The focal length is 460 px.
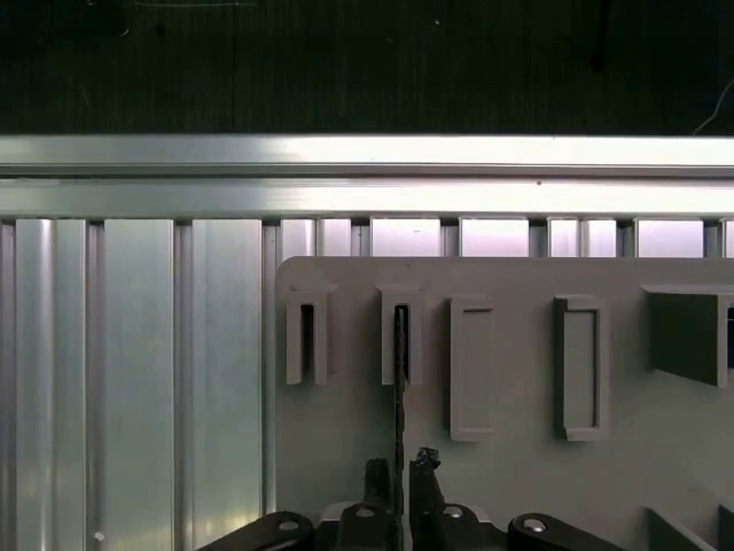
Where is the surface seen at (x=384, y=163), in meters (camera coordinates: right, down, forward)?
(0.009, -0.052, 0.201)

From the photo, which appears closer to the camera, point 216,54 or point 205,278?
point 205,278

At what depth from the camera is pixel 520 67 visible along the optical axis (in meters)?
1.012

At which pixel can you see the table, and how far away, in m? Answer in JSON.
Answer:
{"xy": [367, 155], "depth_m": 0.201}

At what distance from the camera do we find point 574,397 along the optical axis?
18.6cm

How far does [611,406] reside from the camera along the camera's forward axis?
196 millimetres

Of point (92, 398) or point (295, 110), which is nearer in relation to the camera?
point (92, 398)

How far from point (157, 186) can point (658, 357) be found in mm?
229

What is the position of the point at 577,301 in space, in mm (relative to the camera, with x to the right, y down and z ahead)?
(87, 8, 186)

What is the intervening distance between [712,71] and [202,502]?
1.315 m

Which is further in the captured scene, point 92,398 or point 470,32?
point 470,32

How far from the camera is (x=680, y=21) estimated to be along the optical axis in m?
1.014

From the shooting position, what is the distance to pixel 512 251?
20.2cm

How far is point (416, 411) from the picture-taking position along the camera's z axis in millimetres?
196

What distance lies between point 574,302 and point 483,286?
0.037 metres

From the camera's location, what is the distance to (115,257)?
0.201m

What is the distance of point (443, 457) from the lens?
0.196m

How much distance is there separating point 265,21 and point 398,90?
1.097 feet
